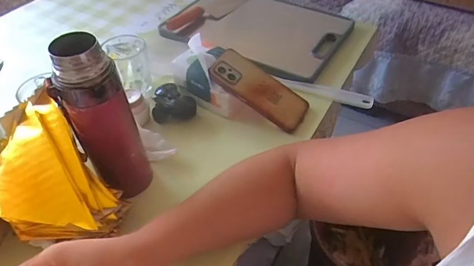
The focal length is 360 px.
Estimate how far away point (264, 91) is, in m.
0.56
